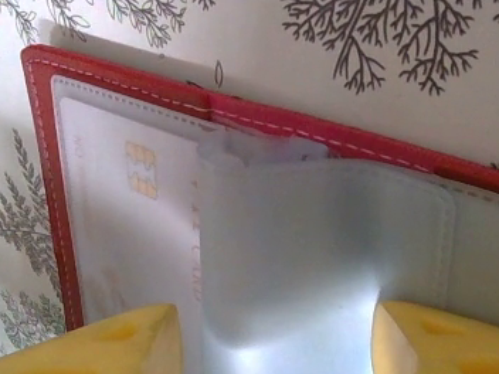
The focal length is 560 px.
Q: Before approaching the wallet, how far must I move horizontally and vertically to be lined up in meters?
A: Left by 0.003 m and up by 0.019 m.
